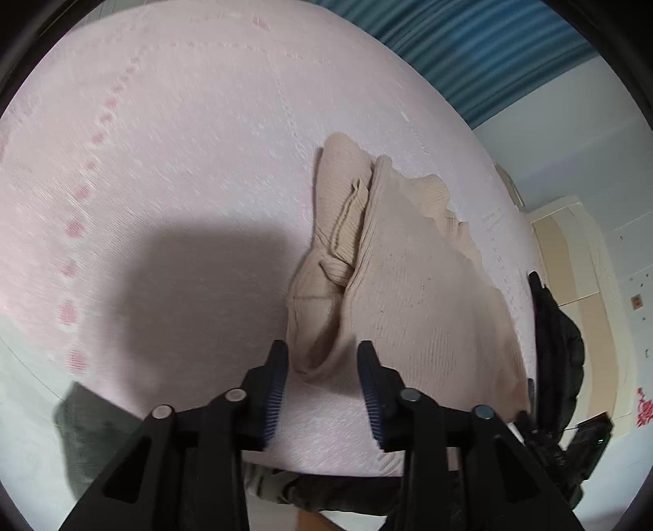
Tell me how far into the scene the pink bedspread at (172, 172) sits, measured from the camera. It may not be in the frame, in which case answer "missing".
13.3 cm, roughly.
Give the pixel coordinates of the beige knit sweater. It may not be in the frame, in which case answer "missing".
(425, 294)
